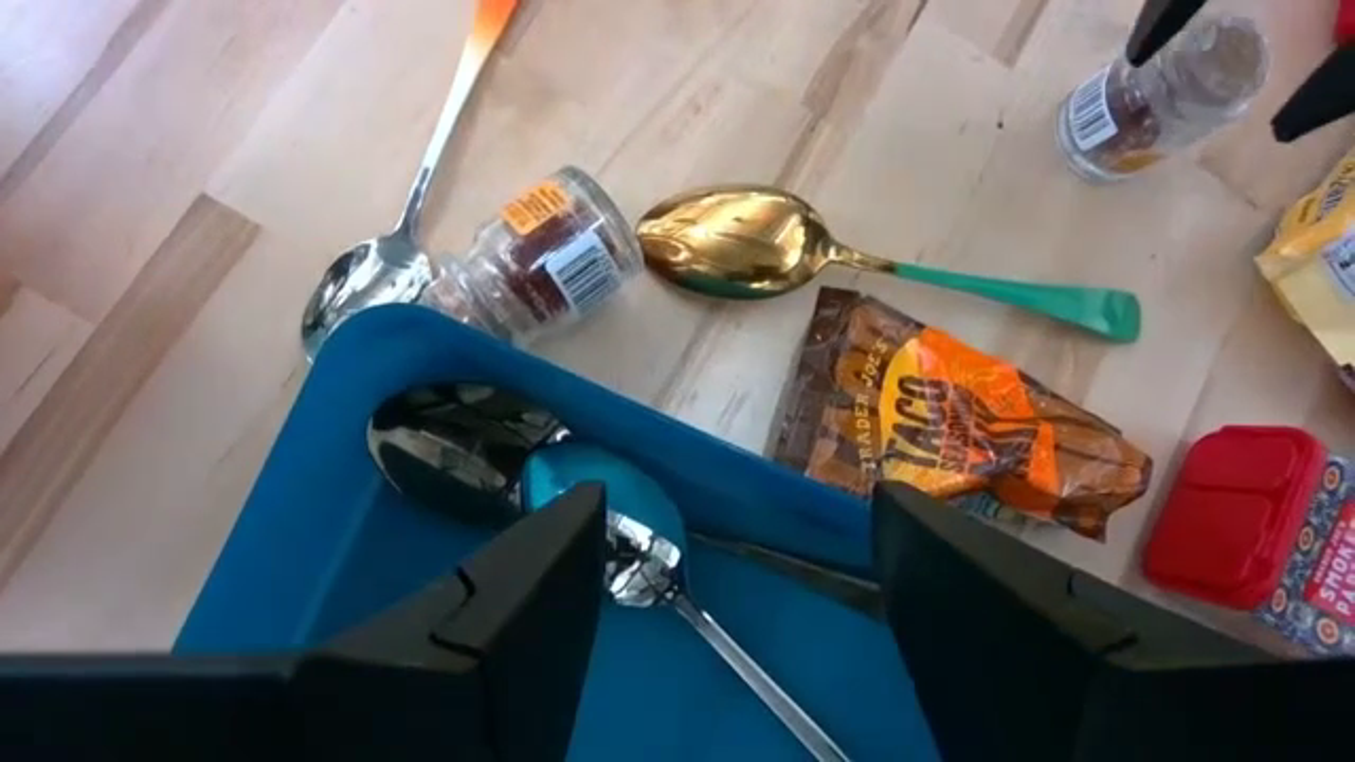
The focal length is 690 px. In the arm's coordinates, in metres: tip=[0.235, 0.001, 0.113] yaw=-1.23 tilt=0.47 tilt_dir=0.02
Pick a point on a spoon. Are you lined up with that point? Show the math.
Spoon: pixel (735, 240)
Where the gripper would land: (665, 483)
Offset right in the picture: about 0.026 m
Offset up in the picture: about 0.081 m
Picture right, in the arm's axes = (cos(yaw), sin(yaw)) = (cos(-1.23), sin(-1.23)) = (0.334, -0.942)
Picture up, in the arm's axes = (-sin(yaw), cos(yaw)) = (0.942, 0.334)
Move = offset right * picture right + offset up * picture up = 0.026 * (0.334, -0.942) + 0.081 * (0.942, 0.334) = (0.085, 0.003) m
Target = tip + move = (0.235, 0.001) + (0.085, 0.003) = (0.320, 0.004) m
Length of the move = sqrt(0.085^2 + 0.003^2) = 0.085 m
Lined up (within 0.02 m)? 0.085 >= 0.02, so no
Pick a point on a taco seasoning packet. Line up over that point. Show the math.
Taco seasoning packet: pixel (911, 411)
Where the gripper would land: (665, 483)
Offset right in the picture: about 0.087 m
Offset up in the picture: about 0.023 m
Picture right, in the arm's axes = (cos(yaw), sin(yaw)) = (cos(-1.23), sin(-1.23)) = (0.334, -0.942)
Picture up, in the arm's axes = (-sin(yaw), cos(yaw)) = (0.942, 0.334)
Move = offset right * picture right + offset up * picture up = 0.087 * (0.334, -0.942) + 0.023 * (0.942, 0.334) = (0.051, -0.074) m
Target = tip + move = (0.235, 0.001) + (0.051, -0.074) = (0.286, -0.073) m
Length of the move = sqrt(0.051^2 + (-0.074)^2) = 0.090 m
Lined up already (within 0.02 m)? 0.090 >= 0.02, so no
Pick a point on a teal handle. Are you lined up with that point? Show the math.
Teal handle: pixel (1104, 310)
Where the gripper would land: (665, 483)
Offset right in the picture: about 0.172 m
Offset up in the picture: about 0.063 m
Picture right, in the arm's axes = (cos(yaw), sin(yaw)) = (cos(-1.23), sin(-1.23)) = (0.334, -0.942)
Picture up, in the arm's axes = (-sin(yaw), cos(yaw)) = (0.942, 0.334)
Move = offset right * picture right + offset up * picture up = 0.172 * (0.334, -0.942) + 0.063 * (0.942, 0.334) = (0.117, -0.141) m
Target = tip + move = (0.235, 0.001) + (0.117, -0.141) = (0.352, -0.140) m
Length of the move = sqrt(0.117^2 + (-0.141)^2) = 0.183 m
Lined up (within 0.02 m)? 0.183 >= 0.02, so no
